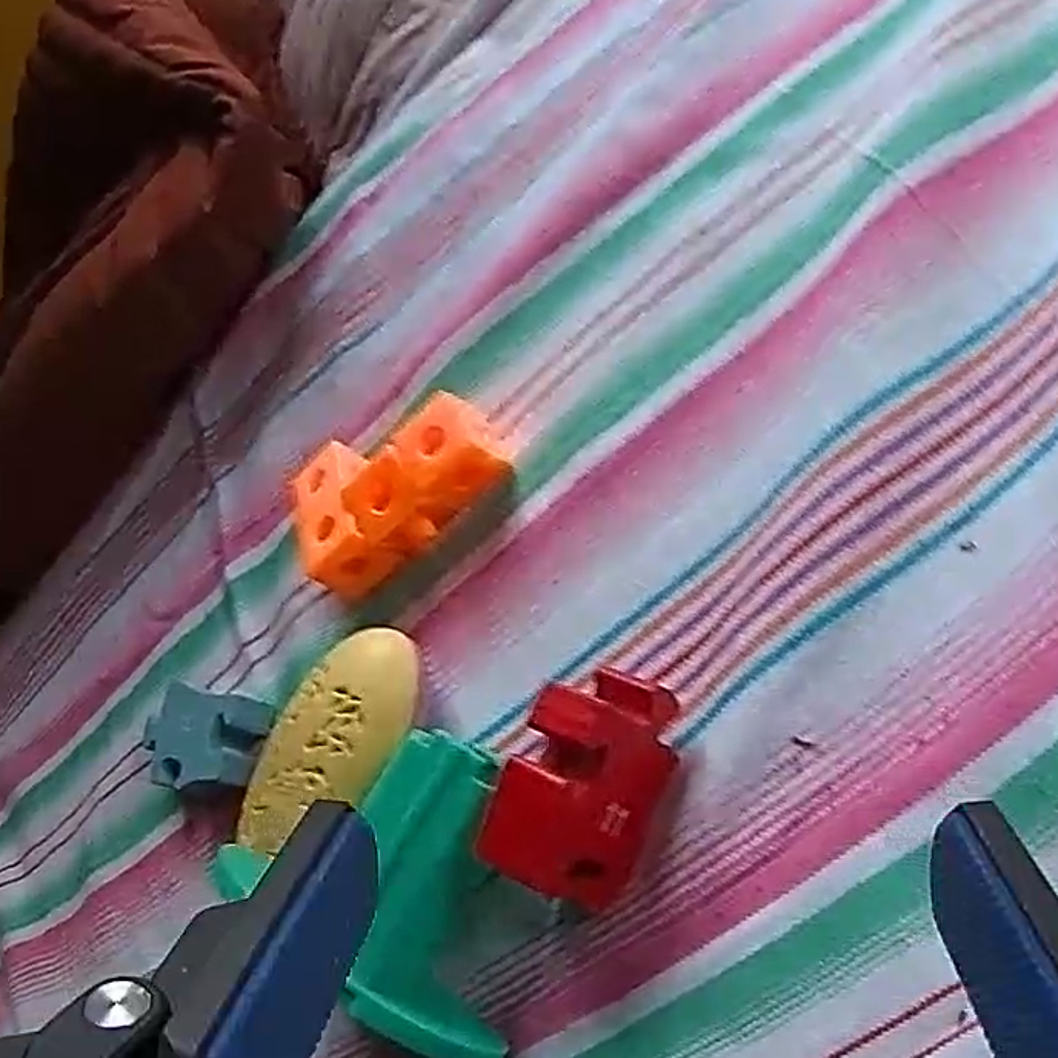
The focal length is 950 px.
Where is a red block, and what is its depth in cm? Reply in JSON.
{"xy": [589, 808], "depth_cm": 17.2}
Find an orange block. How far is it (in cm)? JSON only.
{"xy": [397, 492], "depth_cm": 23.6}
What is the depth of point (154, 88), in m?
0.310
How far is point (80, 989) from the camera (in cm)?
26.6
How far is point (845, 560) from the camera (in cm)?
18.6
